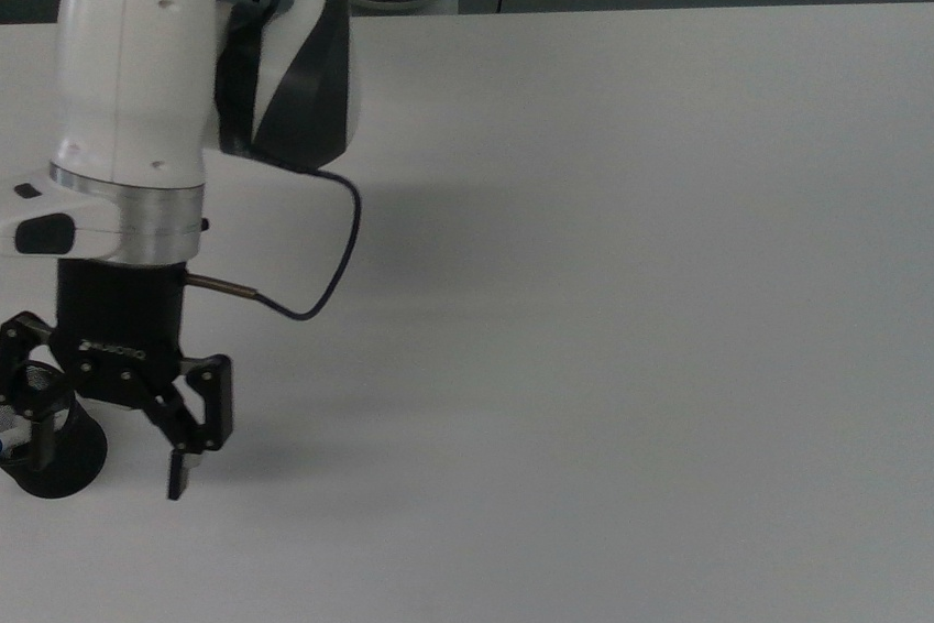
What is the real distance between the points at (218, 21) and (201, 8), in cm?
2.0
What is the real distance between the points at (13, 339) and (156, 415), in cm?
10.0
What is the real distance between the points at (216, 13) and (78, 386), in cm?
24.9
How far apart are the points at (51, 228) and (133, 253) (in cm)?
4.6
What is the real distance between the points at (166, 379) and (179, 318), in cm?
4.0
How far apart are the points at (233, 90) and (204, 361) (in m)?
0.17
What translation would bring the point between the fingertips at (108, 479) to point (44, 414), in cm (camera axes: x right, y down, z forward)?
-3.5, -4.5, -1.8
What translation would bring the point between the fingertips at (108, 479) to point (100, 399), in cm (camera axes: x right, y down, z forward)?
0.8, -5.5, -3.4
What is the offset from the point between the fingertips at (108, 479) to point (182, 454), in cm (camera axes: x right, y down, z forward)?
5.7, -1.9, -2.5
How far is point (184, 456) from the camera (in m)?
0.65
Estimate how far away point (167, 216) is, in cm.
56.5
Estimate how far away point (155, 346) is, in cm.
61.5
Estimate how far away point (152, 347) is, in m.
0.61
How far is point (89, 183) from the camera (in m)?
0.55
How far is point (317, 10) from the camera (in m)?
0.62
